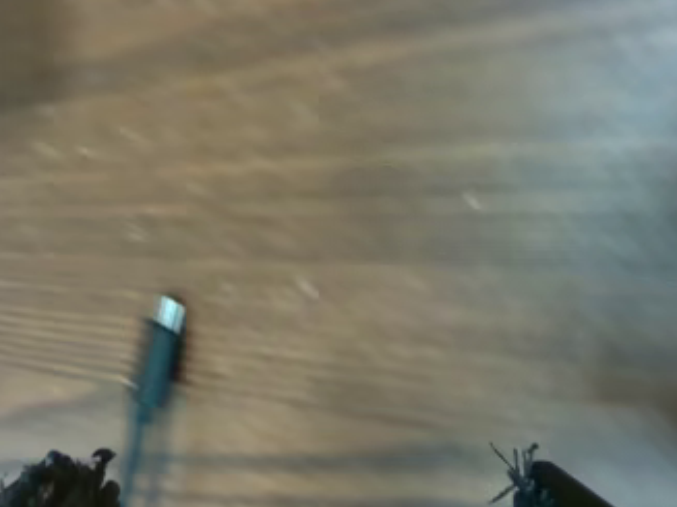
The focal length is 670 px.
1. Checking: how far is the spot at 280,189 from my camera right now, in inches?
Its depth is about 5.9 inches.
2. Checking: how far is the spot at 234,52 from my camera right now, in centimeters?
It's 15.3 centimeters away.
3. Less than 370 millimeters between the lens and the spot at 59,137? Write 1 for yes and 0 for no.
1
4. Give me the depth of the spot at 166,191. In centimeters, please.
The depth is 17.0 centimeters.
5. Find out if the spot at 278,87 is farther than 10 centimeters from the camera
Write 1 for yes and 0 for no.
1
